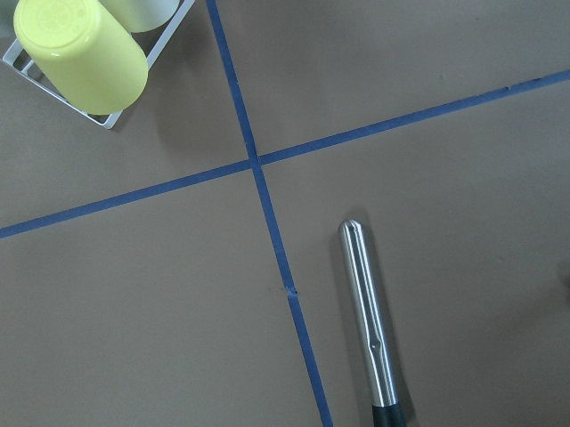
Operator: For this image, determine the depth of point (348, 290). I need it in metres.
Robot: It's about 0.408 metres away.
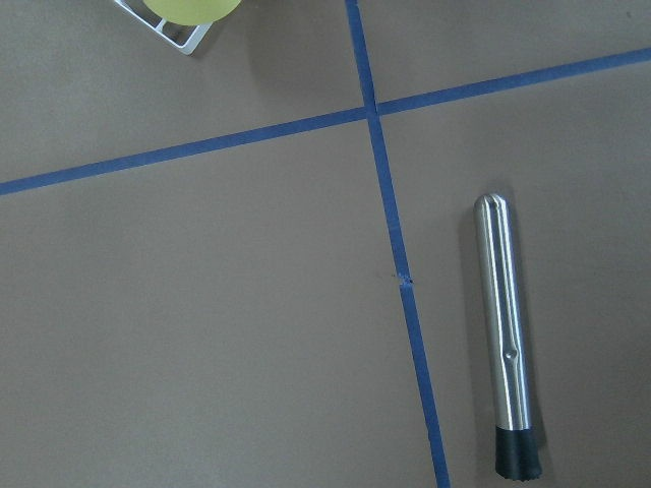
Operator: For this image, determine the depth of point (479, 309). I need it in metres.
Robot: It's about 0.367 metres away.
